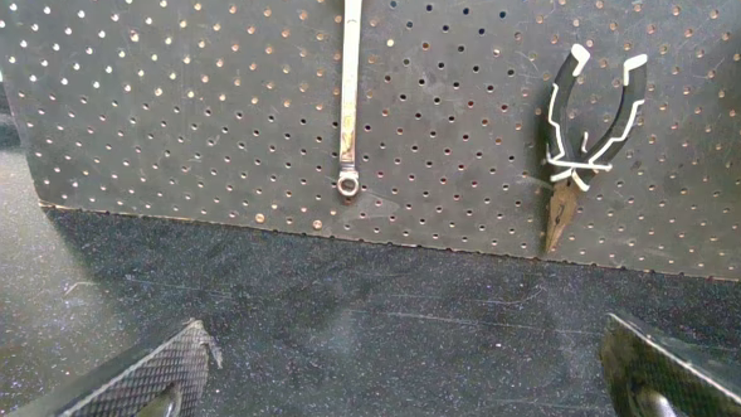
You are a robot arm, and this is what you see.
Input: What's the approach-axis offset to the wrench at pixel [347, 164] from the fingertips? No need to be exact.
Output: Roughly 24 centimeters ahead of the tips.
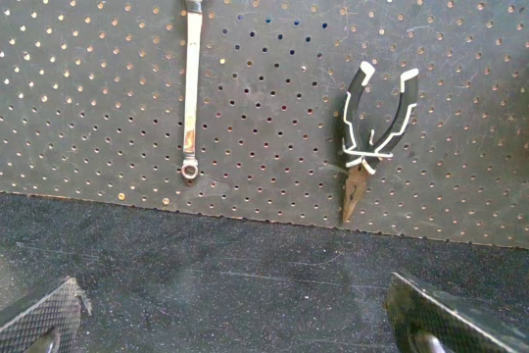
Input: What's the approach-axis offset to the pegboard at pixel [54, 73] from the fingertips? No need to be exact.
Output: Roughly 25 centimeters ahead of the tips.
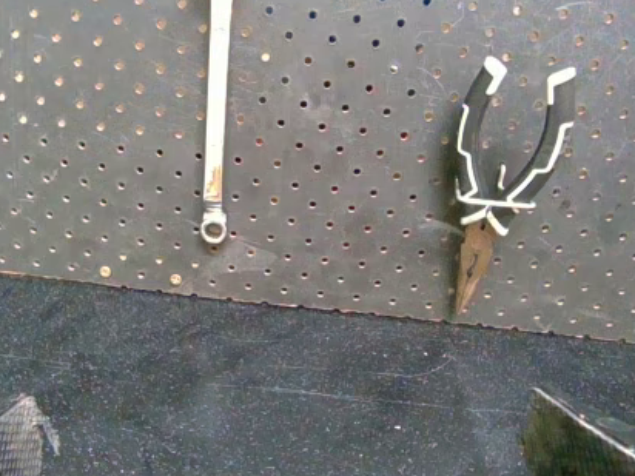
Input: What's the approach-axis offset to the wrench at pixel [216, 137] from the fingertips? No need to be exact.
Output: Roughly 24 centimeters ahead of the tips.
